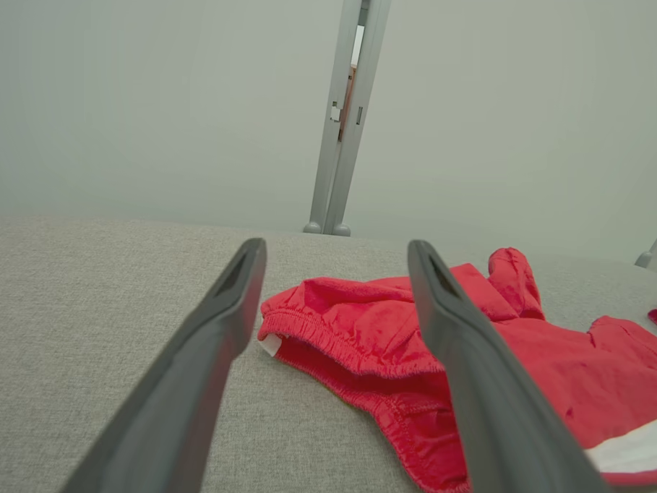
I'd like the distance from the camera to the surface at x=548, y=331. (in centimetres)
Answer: about 28.9 centimetres
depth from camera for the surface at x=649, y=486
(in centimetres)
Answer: about 22.7 centimetres
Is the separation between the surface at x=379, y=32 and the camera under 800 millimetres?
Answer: yes
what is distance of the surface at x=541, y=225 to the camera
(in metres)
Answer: about 0.911 metres
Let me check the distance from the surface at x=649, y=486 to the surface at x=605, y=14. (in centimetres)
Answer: about 83.8 centimetres
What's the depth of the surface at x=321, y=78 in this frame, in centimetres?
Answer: about 64.8 centimetres
